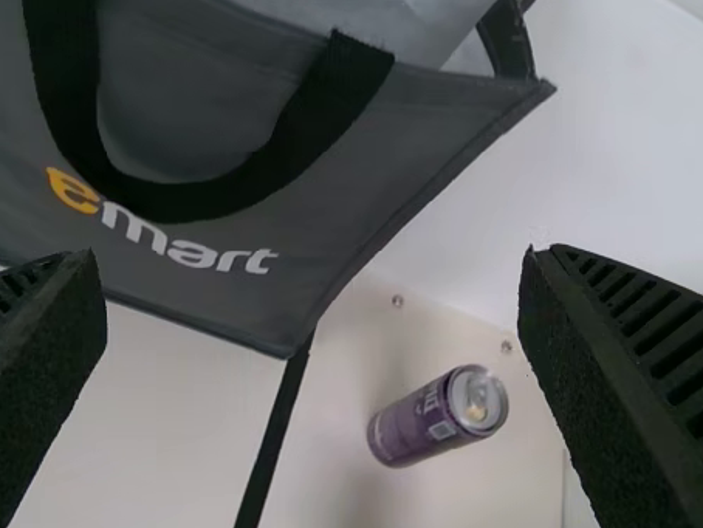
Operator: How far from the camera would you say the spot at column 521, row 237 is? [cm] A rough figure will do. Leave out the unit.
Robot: 57
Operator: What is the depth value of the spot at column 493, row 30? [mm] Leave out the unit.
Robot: 356
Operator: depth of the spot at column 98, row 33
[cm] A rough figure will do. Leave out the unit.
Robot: 24
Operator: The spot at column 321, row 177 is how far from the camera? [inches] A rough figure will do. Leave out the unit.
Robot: 12
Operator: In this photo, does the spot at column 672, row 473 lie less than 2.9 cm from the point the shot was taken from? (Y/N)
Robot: N.
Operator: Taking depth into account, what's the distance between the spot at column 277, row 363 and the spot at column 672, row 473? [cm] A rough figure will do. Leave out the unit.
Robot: 54
